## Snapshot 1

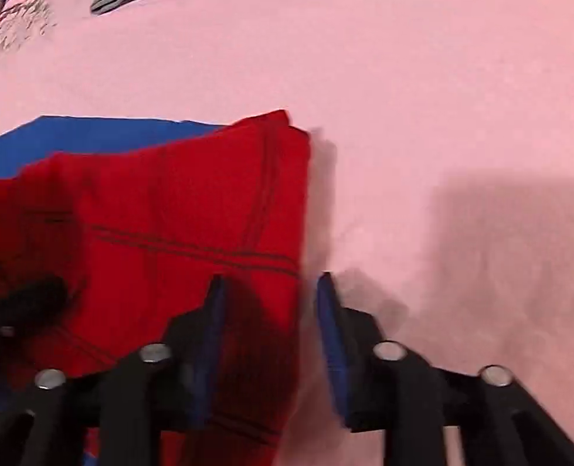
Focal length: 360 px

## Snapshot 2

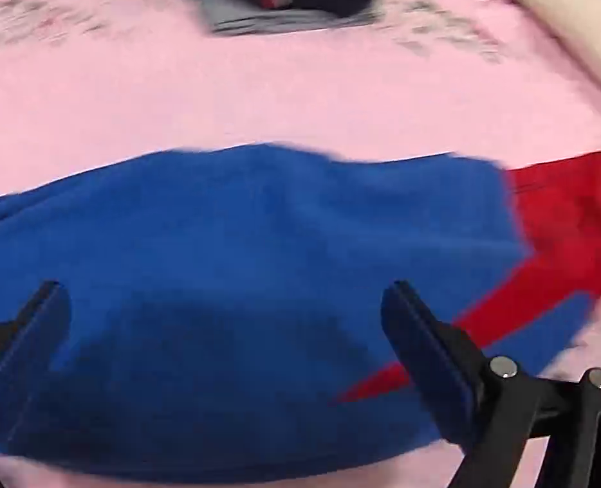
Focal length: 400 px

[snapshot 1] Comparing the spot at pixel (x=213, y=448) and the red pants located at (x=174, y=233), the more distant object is the red pants located at (x=174, y=233).
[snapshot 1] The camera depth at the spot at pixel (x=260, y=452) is 106 millimetres.
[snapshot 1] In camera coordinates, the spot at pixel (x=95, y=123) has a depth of 207 millimetres.
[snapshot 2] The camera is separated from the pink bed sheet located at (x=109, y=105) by 288 millimetres.
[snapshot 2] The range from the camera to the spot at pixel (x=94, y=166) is 249 millimetres.
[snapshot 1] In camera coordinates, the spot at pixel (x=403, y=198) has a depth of 146 millimetres.
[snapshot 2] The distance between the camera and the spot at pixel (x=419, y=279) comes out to 225 millimetres.
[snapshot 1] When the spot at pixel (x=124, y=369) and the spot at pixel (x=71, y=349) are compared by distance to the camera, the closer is the spot at pixel (x=124, y=369).
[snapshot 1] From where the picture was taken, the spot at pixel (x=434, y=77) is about 167 millimetres away.
